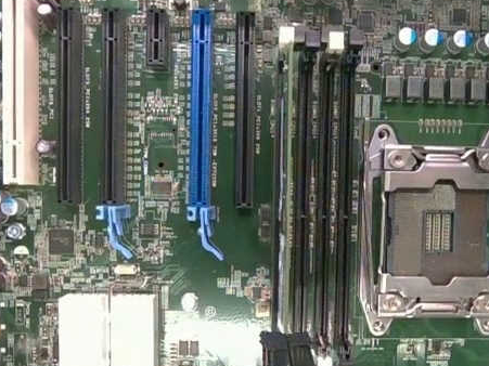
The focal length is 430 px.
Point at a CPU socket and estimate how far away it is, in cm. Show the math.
Pixel: (439, 246)
Endpoints: (442, 146), (442, 316)
Size in pixels = 316 - 146 = 170 px
Real size ~ 8.3 cm
Depth = focal length * real size / size in pixels = 430 * 8.3 / 170 = 21.0 cm
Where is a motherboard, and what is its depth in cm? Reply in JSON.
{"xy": [343, 146], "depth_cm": 20.6}
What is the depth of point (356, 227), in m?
0.209
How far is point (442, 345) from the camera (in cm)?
21.4
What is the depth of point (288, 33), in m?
0.187
